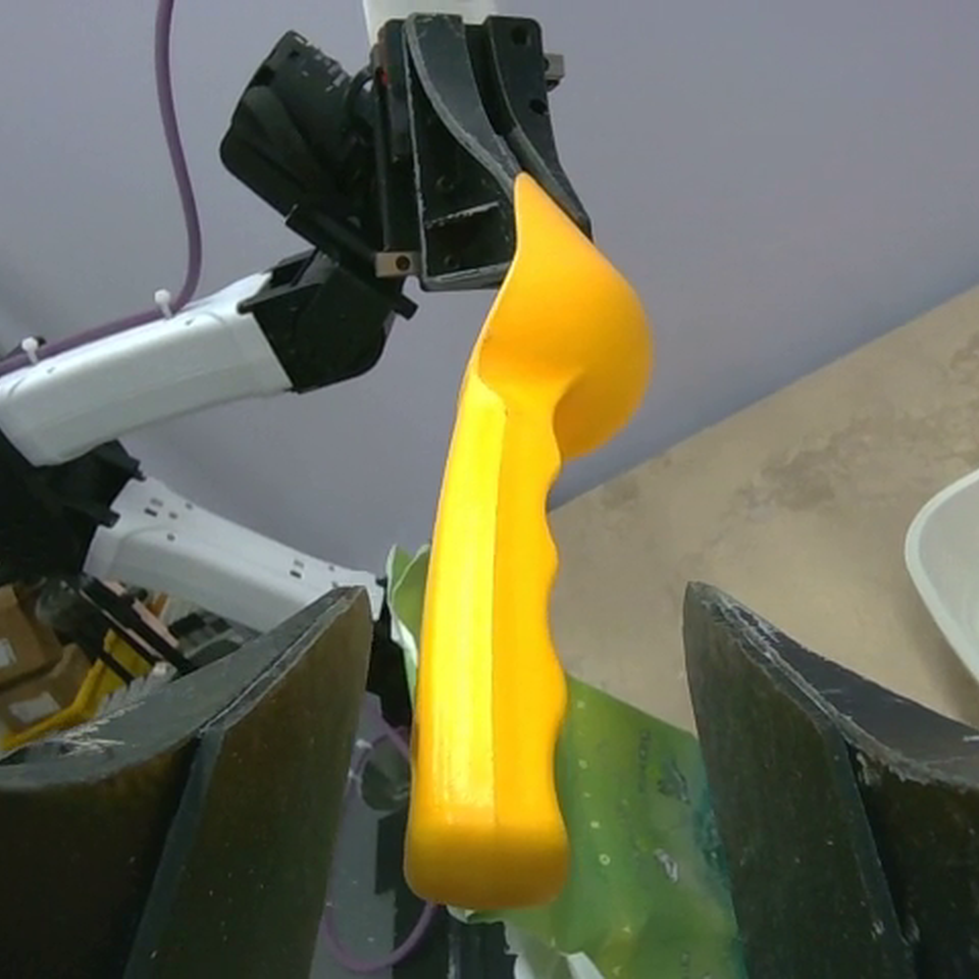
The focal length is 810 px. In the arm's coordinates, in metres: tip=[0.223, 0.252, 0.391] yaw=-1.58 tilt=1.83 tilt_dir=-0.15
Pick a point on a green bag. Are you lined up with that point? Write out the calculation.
Green bag: at (643, 908)
Where the gripper would land if lowered vertically: (522, 598)
Error right in the picture ≈ -0.050 m, after correcting for the viewing angle (in raw pixels, the point is right of the landing spot)
Error up in the picture ≈ 0.045 m, after correcting for the viewing angle (in raw pixels, the point is below the landing spot)
Picture right, in the arm's axes = (cos(yaw), sin(yaw)) = (cos(-1.58), sin(-1.58)) = (-0.009, -1.000)
Picture up, in the arm's axes = (-sin(yaw), cos(yaw)) = (1.000, -0.009)
Move = error right × picture right + error up × picture up = -0.050 × (-0.009, -1.000) + 0.045 × (1.000, -0.009) = (0.045, 0.050) m
Target = tip + move = (0.223, 0.252) + (0.045, 0.050) = (0.268, 0.302) m
Length of the move = √(0.045² + 0.050²) = 0.067 m
Lined up (within 0.02 m)? 0.067 ≥ 0.02, so no
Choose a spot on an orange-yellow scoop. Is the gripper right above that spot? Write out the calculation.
Orange-yellow scoop: at (557, 376)
Where the gripper would land if lowered vertically: (522, 598)
Error right in the picture ≈ 0.016 m
Error up in the picture ≈ 0.055 m
Picture right, in the arm's axes = (cos(yaw), sin(yaw)) = (cos(-1.58), sin(-1.58)) = (-0.009, -1.000)
Picture up, in the arm's axes = (-sin(yaw), cos(yaw)) = (1.000, -0.009)
Move = error right × picture right + error up × picture up = 0.016 × (-0.009, -1.000) + 0.055 × (1.000, -0.009) = (0.055, -0.016) m
Target = tip + move = (0.223, 0.252) + (0.055, -0.016) = (0.278, 0.236) m
Length of the move = √(0.055² + (-0.016)²) = 0.057 m
Lined up (within 0.02 m)? 0.057 ≥ 0.02, so no
